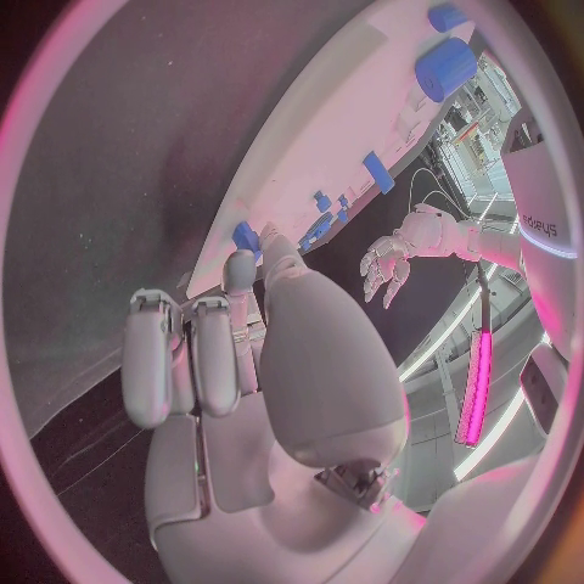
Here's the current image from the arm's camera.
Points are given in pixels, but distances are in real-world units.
The distance from the point at <280, 142> to the point at <256, 170> is eighteen millimetres.
The distance separating the point at <336, 180> and the point at <326, 128> is roughly eighty-two millimetres.
Measured from the camera, the farther of the point at <326, 128> and the point at <279, 184> is the point at <279, 184>.
The estimated depth of the point at <256, 170> from the camera is eighty millimetres.
Going straight from the point at <185, 186> to the point at <279, 184> covers fifty-three millimetres.
